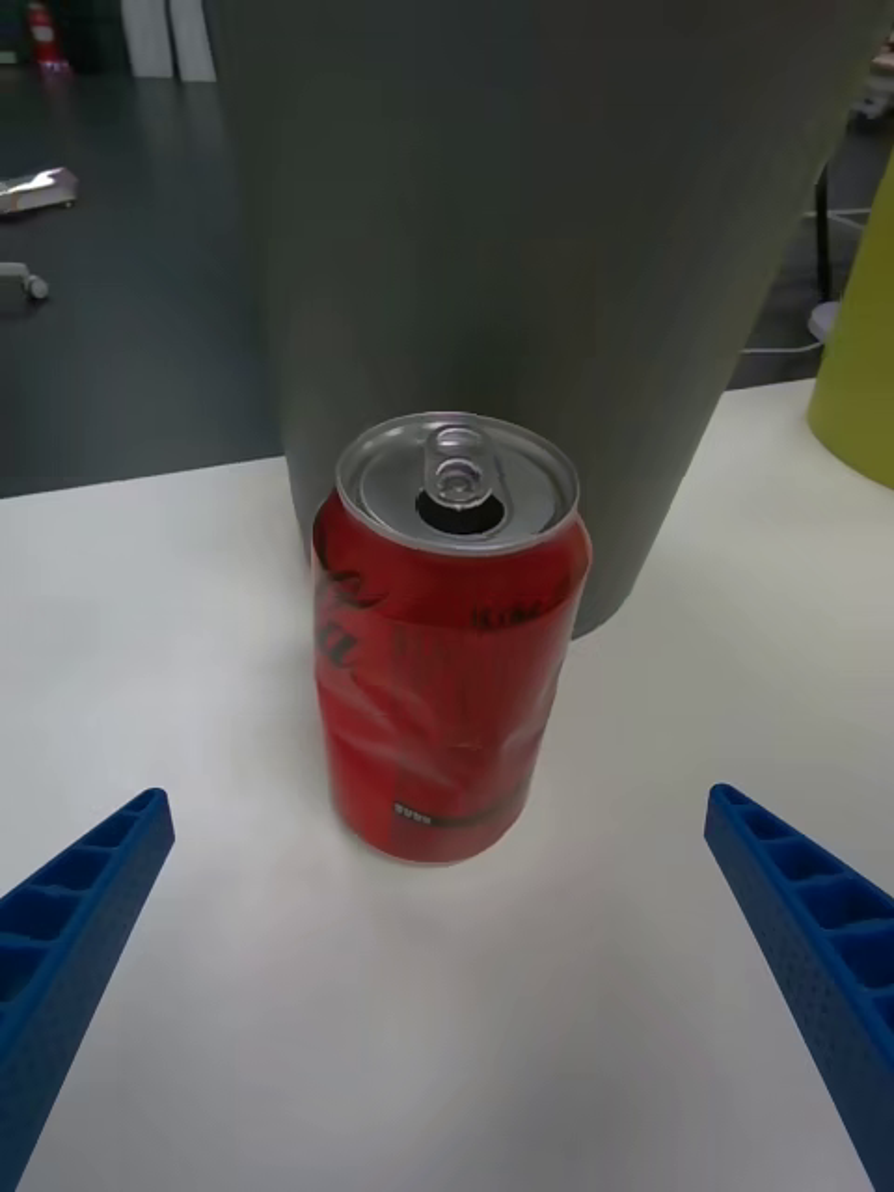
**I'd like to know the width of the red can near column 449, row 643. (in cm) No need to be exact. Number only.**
6

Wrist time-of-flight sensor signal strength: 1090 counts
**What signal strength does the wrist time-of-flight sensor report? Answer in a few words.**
1090 counts

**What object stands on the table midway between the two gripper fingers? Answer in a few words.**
A soda can

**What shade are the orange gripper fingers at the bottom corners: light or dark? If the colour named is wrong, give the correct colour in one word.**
Blue

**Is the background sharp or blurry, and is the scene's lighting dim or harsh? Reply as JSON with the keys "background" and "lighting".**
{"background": "blurry", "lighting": "dim"}

